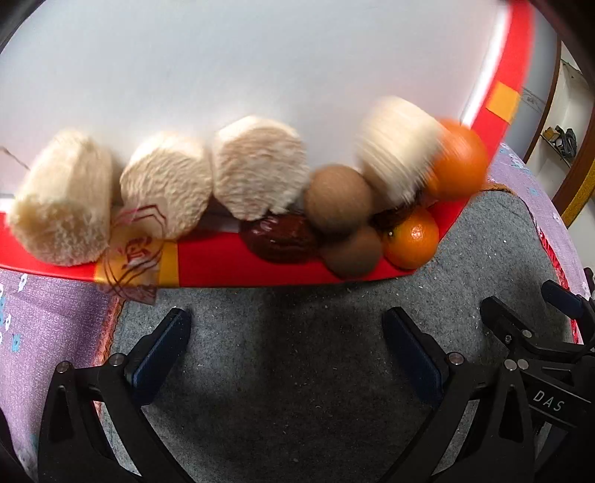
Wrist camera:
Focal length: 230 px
### Can you tell if the spot at pixel [398, 347] is closer to the camera than the spot at pixel [214, 300]?
(A) Yes
(B) No
A

### camera to the spot at pixel [391, 306] distance pls
(A) 0.113 m
(B) 0.221 m
(C) 0.433 m
A

### Distance of the spot at pixel [279, 415] from camera < 0.04 m?
(A) Yes
(B) No
B

### Compute the depth of the spot at pixel [173, 292] in camera coordinates.
(A) 0.179 m
(B) 0.117 m
B

